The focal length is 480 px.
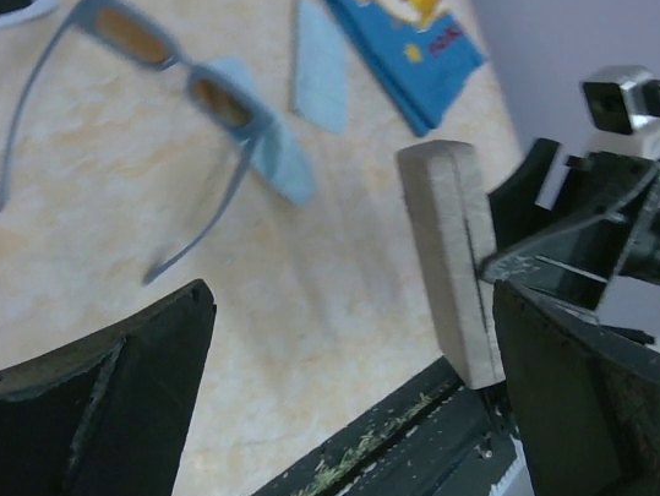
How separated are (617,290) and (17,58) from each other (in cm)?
86.2

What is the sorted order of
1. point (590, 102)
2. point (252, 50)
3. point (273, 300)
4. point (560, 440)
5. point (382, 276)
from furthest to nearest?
point (382, 276), point (252, 50), point (273, 300), point (590, 102), point (560, 440)

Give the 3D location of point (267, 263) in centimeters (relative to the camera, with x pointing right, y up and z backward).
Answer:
(-5.1, -1.3, -39.5)

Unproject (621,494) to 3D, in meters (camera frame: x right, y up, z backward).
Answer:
(0.048, -0.041, -0.078)

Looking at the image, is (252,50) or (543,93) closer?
(252,50)

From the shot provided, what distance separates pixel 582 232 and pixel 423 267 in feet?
0.325

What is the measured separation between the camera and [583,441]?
90 mm

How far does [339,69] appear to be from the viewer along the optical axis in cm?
50.8

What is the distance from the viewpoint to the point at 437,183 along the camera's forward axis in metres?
0.268

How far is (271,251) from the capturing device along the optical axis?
399mm

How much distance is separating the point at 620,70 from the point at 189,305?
1.044 feet

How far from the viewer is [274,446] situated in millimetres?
364

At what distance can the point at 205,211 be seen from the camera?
367 millimetres

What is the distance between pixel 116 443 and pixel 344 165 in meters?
0.413

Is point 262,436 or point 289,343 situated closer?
point 262,436

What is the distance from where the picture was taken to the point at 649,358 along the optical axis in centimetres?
8.5

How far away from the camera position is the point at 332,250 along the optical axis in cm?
44.6

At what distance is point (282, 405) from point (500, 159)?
52.4 cm

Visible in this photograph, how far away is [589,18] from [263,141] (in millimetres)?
629

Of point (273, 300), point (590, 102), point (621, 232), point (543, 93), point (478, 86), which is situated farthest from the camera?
point (543, 93)

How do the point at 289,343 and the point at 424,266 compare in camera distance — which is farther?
the point at 289,343

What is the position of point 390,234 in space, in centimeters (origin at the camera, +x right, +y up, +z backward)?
(6.4, 1.5, -50.6)

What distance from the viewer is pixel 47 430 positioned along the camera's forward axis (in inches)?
2.85
